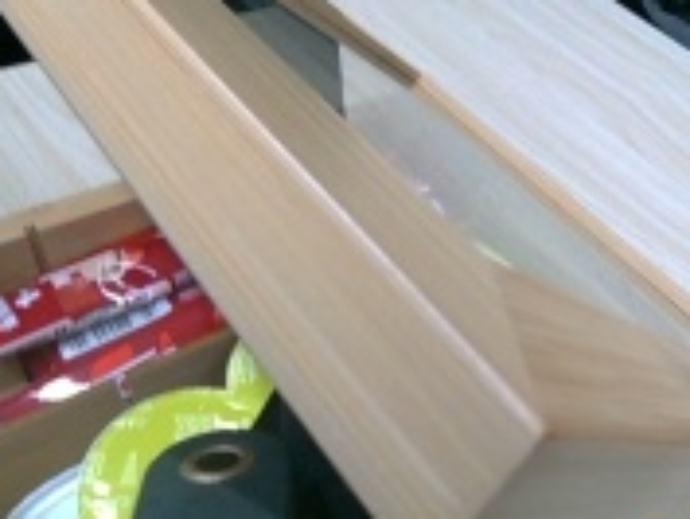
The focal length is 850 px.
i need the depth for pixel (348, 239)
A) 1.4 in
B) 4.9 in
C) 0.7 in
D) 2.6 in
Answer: D) 2.6 in
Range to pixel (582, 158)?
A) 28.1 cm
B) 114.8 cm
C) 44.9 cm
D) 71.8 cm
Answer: C) 44.9 cm
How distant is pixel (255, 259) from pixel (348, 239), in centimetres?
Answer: 1.0 cm
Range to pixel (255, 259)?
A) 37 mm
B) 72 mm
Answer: B) 72 mm
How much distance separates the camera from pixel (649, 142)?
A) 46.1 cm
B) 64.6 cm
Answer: A) 46.1 cm
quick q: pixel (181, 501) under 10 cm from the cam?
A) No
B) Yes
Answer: B) Yes
